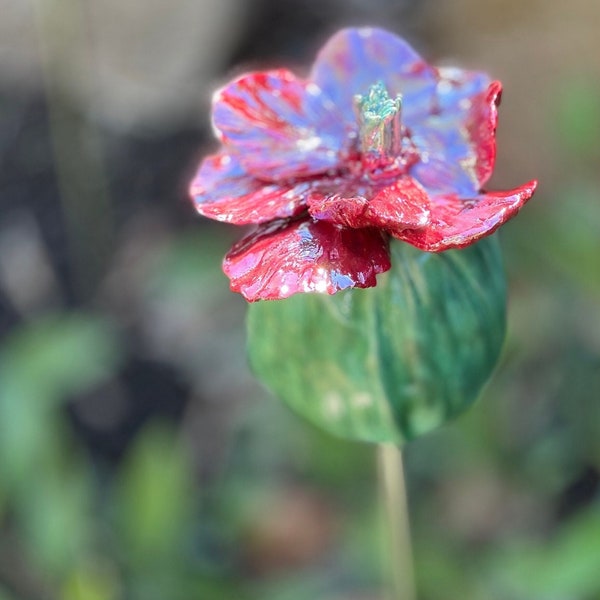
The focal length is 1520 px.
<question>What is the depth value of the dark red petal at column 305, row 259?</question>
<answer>approx. 34.4 centimeters</answer>
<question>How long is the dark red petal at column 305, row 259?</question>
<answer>approx. 3.8 centimeters</answer>
